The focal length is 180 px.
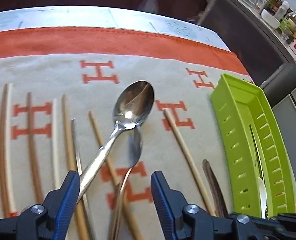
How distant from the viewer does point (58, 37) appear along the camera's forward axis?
0.236m

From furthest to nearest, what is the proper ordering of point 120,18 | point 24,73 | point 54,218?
1. point 120,18
2. point 24,73
3. point 54,218

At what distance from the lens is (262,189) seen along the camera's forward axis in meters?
0.218

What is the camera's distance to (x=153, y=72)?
26.3 centimetres

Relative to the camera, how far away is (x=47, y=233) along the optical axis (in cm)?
5.7

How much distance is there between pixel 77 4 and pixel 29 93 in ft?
2.511

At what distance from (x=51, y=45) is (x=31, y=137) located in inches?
5.95

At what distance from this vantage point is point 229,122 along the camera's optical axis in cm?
23.6

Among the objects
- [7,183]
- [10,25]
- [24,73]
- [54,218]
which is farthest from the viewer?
[10,25]

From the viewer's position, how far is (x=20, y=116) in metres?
0.157

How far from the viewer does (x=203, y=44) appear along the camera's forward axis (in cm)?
38.1

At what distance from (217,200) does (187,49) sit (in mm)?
276

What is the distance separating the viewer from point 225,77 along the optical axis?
0.849ft

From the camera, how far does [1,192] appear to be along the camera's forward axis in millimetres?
113

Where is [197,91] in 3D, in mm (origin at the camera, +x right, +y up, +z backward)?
(79, 44, -277)

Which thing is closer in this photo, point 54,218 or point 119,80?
point 54,218

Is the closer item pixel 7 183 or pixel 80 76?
pixel 7 183

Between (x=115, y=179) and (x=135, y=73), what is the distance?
0.491 ft

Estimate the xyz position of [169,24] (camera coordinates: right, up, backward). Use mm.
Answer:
(60, 231, -392)

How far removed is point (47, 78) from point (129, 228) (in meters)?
0.193

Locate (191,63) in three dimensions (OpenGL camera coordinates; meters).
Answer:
(0.084, 0.105, -0.318)

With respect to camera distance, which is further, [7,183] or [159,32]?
[159,32]

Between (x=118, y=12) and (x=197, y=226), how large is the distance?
1.329 ft
